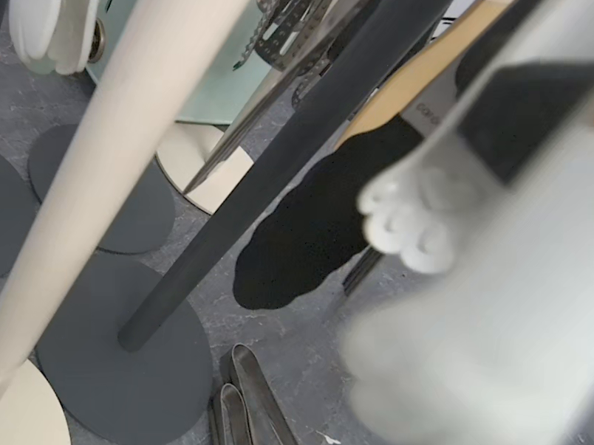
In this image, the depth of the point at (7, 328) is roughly 146 mm.
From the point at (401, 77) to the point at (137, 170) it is 118 mm.
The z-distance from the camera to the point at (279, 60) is 335 mm.
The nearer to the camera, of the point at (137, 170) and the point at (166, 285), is the point at (137, 170).
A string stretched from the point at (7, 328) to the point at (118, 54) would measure 98 mm.
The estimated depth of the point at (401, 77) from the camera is 205 mm.
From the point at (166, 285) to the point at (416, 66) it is 172 mm.
